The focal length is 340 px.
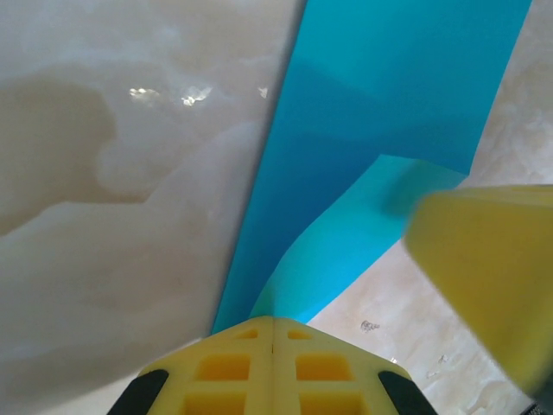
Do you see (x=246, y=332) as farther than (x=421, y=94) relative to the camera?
No

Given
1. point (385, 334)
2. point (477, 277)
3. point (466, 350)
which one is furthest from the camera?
point (466, 350)

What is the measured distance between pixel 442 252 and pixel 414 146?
0.187ft

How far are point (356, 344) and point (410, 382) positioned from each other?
8.2 cm

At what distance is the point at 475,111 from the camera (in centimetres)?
13.2

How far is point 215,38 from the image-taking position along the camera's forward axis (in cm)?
7.5

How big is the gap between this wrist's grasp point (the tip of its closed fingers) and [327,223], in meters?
0.037

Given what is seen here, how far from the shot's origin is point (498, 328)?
58 millimetres

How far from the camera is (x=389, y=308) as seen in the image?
143mm

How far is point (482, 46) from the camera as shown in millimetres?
122

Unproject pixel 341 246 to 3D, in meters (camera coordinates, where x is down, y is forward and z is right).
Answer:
(0.012, 0.114, 0.024)

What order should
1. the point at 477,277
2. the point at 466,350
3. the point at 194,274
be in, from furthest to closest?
the point at 466,350 > the point at 194,274 > the point at 477,277

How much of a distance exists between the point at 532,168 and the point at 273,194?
6.13 inches

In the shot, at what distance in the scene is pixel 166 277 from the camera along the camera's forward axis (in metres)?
0.086

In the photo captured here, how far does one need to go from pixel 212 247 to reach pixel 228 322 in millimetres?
24

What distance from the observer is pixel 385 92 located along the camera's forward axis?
105mm

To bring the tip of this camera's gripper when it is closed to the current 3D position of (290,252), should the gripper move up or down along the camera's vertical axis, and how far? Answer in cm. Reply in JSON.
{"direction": "up", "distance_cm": 2.2}

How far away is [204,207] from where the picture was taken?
0.086 meters

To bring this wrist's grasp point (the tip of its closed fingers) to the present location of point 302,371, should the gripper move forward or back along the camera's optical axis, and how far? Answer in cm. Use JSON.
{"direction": "back", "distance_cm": 2.1}

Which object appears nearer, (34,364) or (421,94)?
(34,364)

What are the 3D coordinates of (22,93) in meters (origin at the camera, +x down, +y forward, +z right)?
(-0.021, 0.061, -0.045)

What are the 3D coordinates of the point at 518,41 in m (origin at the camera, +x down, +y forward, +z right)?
(-0.066, 0.132, 0.097)

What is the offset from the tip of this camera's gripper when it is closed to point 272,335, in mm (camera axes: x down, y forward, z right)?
(-5, -15, 0)

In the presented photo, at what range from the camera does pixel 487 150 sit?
14.5cm

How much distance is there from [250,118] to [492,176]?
127mm

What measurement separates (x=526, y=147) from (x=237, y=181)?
0.501 ft

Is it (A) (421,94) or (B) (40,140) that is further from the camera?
(A) (421,94)
